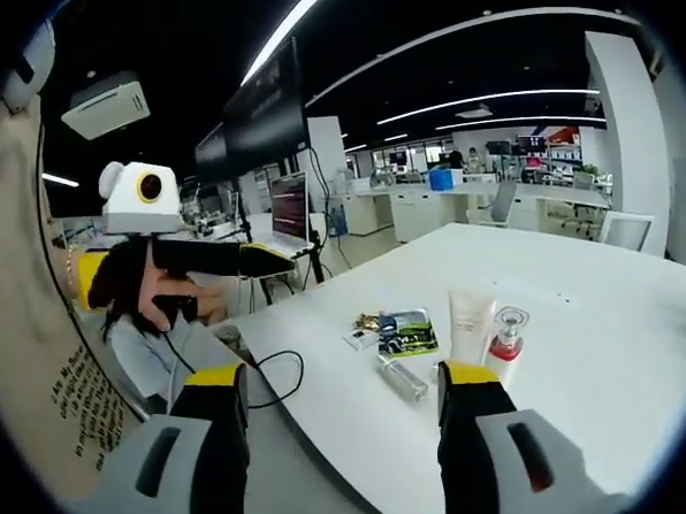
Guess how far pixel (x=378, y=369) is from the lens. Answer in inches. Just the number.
15.9

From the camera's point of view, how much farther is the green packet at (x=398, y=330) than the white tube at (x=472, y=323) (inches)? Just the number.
9.7

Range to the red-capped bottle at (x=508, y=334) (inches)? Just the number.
8.5

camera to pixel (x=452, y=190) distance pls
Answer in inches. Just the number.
100.1

